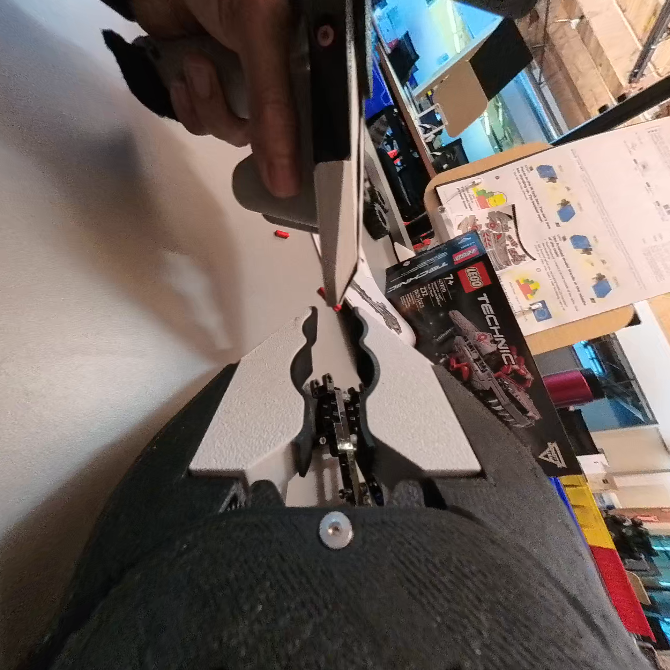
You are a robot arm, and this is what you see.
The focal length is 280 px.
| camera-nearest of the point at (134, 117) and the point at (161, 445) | The point at (161, 445). |
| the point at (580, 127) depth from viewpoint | 700 mm. |
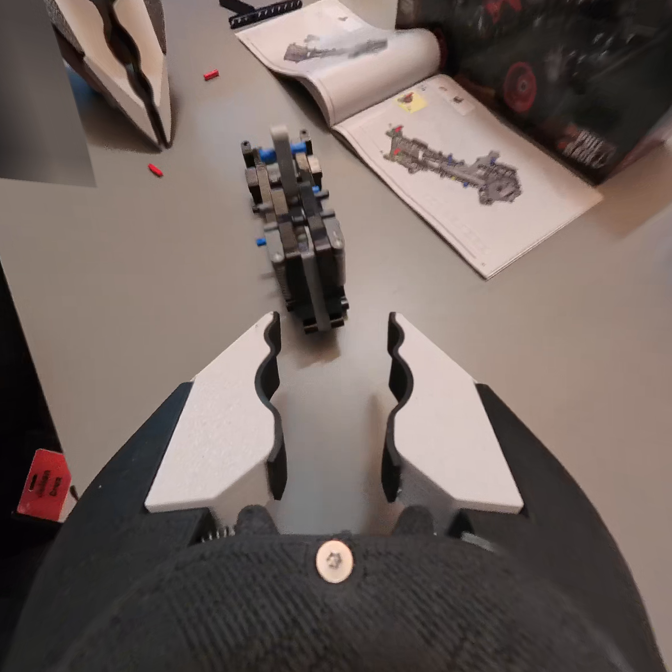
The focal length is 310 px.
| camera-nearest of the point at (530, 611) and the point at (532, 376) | The point at (530, 611). |
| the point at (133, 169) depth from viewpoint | 277 mm. |
